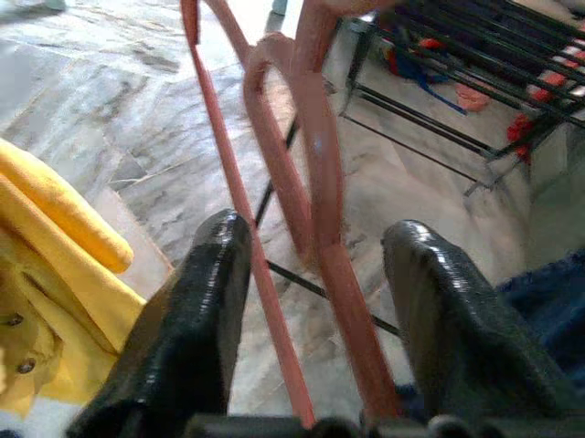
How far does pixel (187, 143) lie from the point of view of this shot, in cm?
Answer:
Roughly 102.7 cm.
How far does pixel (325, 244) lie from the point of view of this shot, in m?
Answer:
Roughly 0.095 m.
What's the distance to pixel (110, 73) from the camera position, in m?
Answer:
Roughly 1.114 m.
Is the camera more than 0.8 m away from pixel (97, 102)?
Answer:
Yes.
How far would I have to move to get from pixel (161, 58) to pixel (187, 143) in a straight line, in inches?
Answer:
Roughly 14.9 in.
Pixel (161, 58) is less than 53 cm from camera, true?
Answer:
No.
